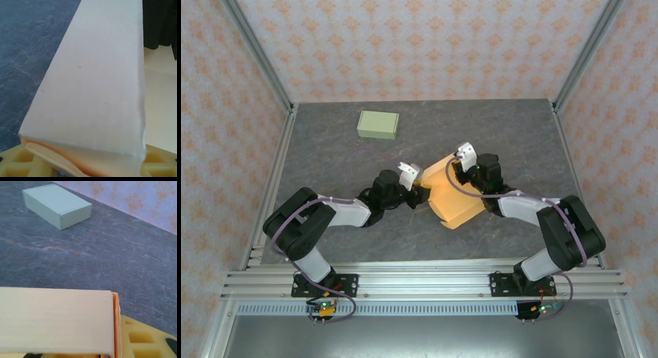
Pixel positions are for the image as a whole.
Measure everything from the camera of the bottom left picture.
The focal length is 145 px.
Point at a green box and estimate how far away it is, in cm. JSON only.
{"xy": [56, 205], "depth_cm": 34.3}
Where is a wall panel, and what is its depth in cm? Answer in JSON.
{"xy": [51, 319], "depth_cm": 6.1}
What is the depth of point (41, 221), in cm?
36.0
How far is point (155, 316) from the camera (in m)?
0.24
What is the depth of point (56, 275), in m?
0.26
